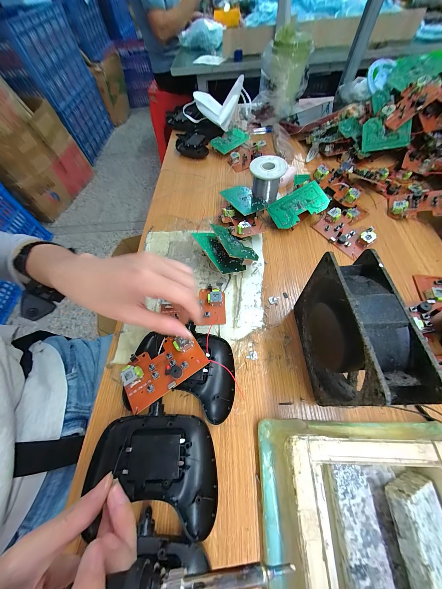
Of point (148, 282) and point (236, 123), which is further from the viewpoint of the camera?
point (236, 123)

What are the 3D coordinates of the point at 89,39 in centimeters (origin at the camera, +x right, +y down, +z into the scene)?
(-111.0, -214.9, 166.5)

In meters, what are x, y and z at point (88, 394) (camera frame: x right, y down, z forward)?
(-0.206, 0.155, 0.306)

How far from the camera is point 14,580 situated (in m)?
0.114

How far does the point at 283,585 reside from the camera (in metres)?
0.149

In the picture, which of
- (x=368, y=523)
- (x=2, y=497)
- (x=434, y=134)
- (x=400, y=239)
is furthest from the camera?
(x=434, y=134)

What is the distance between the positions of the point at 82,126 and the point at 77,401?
235.9cm

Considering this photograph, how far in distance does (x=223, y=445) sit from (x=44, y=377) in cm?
25.6

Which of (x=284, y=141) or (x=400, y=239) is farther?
(x=284, y=141)

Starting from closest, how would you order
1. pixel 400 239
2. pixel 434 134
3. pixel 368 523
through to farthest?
pixel 368 523
pixel 400 239
pixel 434 134

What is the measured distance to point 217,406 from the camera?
0.216m

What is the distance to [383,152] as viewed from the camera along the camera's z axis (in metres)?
0.404

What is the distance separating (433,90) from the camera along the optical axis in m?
0.359

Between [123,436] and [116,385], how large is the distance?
5.9cm

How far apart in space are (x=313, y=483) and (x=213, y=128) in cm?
66.0

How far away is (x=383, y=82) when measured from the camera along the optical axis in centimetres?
41.9

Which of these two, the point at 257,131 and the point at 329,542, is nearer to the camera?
the point at 329,542

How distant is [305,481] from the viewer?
0.159 metres

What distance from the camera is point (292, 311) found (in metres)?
0.271

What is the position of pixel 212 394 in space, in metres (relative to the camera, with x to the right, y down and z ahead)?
(-0.010, 0.113, 0.224)

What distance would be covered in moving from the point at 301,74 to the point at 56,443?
831mm

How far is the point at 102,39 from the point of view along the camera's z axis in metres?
1.669

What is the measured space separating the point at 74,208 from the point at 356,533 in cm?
203.8
